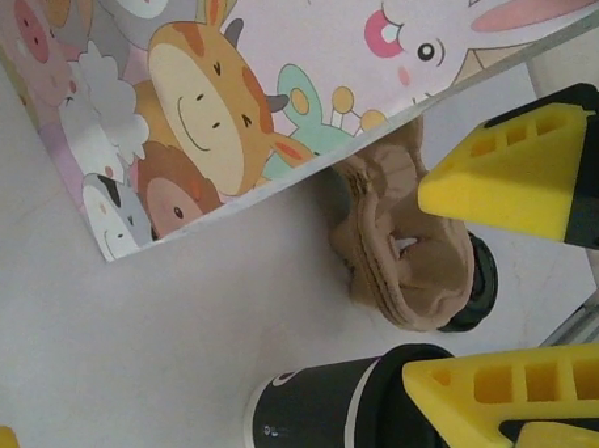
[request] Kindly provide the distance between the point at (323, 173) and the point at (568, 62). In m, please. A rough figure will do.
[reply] 0.48
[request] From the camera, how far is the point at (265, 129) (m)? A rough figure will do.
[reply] 0.16
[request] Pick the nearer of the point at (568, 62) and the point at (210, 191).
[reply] point at (210, 191)
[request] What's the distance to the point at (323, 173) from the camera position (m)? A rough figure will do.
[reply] 0.39
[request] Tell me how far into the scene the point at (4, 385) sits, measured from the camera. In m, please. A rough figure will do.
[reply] 0.22
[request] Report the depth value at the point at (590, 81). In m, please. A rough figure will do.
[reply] 0.68
